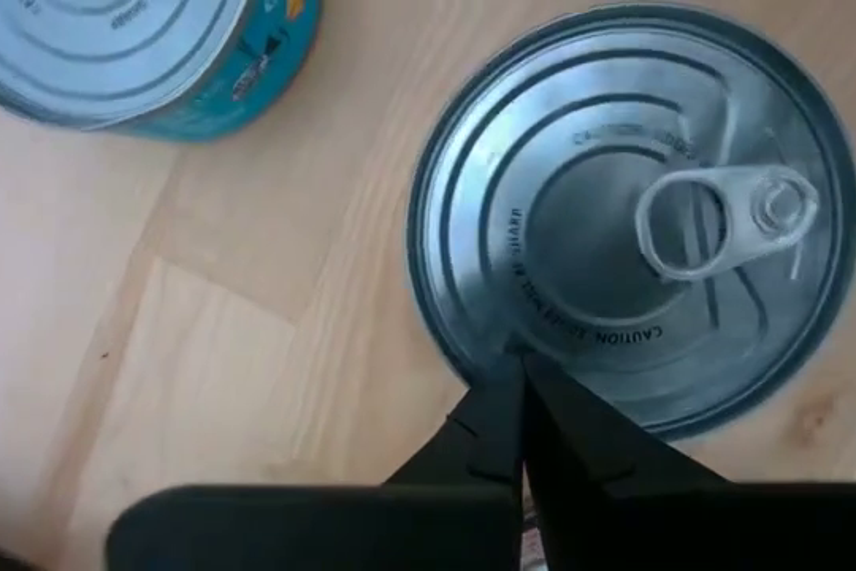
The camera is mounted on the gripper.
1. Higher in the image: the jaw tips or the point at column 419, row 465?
The jaw tips
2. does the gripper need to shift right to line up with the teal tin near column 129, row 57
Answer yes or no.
No
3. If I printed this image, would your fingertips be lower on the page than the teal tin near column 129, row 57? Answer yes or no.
Yes
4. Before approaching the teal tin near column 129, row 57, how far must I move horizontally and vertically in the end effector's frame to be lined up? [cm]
left by 8.1, up by 6.5
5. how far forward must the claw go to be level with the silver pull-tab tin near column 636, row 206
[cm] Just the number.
2.8
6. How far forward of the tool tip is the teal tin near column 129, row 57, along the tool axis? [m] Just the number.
0.021
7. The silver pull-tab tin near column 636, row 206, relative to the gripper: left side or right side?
right
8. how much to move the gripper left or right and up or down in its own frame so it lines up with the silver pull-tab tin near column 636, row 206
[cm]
right by 3.1, up by 3.2
